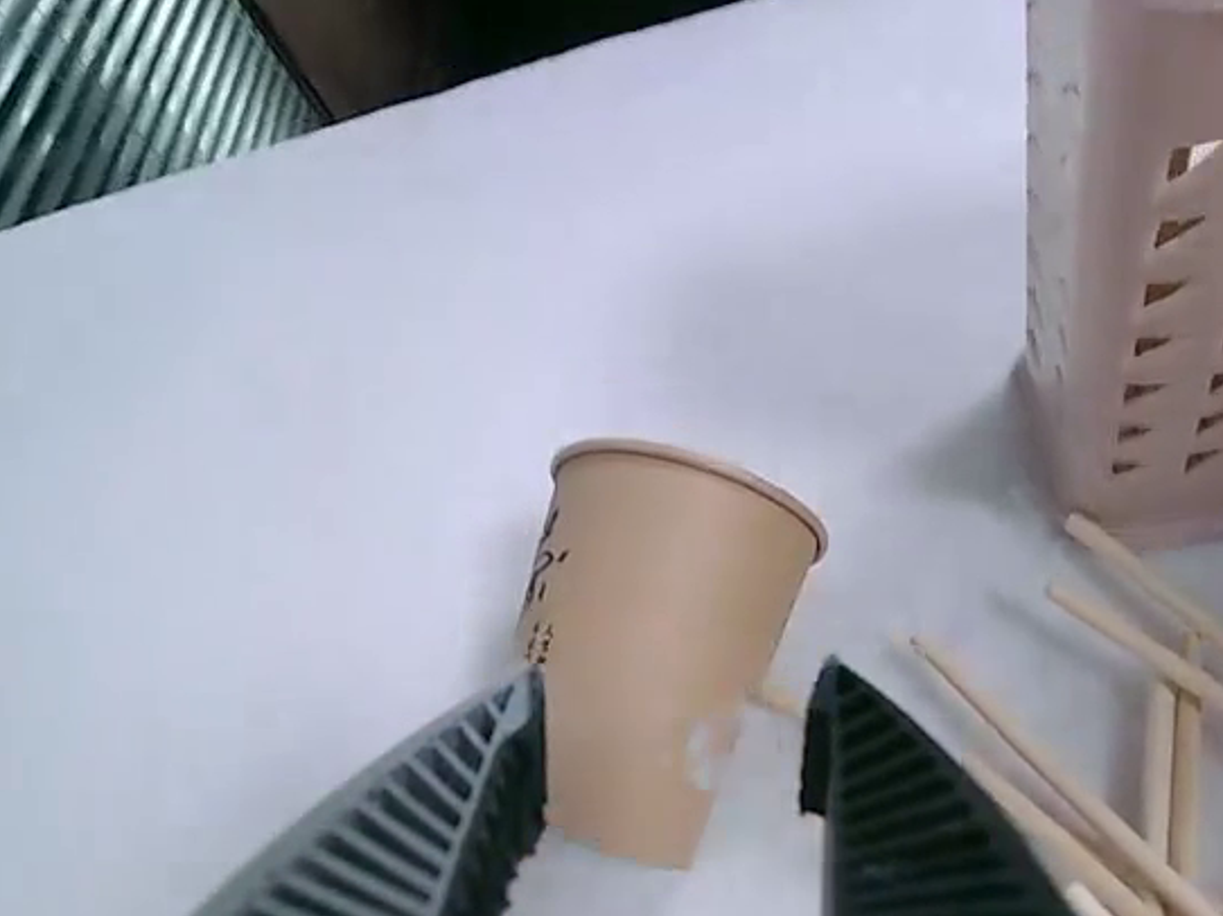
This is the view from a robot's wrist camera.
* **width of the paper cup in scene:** 55 millimetres
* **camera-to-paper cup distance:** 224 millimetres
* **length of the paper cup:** 85 millimetres
